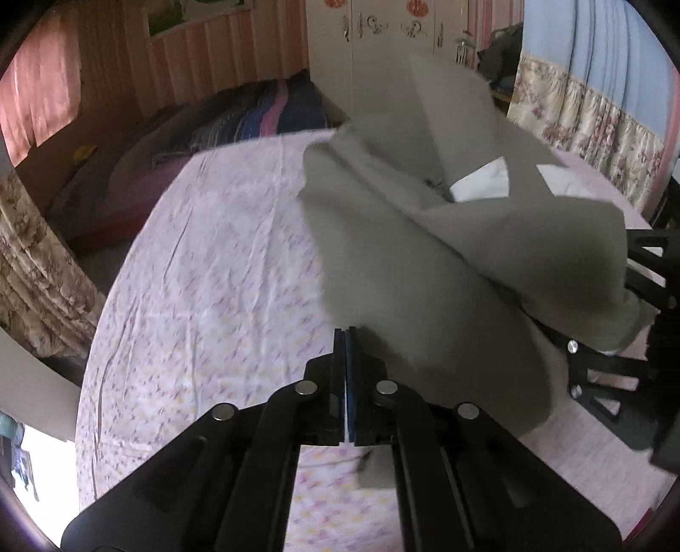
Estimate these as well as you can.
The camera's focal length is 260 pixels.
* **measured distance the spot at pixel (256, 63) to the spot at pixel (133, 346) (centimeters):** 310.5
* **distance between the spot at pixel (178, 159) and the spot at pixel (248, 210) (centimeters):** 111.7
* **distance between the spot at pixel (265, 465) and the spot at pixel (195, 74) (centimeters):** 337.9
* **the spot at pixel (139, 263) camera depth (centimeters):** 22.6
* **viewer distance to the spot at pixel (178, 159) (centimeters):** 100.9
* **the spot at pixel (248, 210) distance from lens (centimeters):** 27.0
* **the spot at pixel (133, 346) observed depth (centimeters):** 16.2
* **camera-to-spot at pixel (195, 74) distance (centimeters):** 197.3
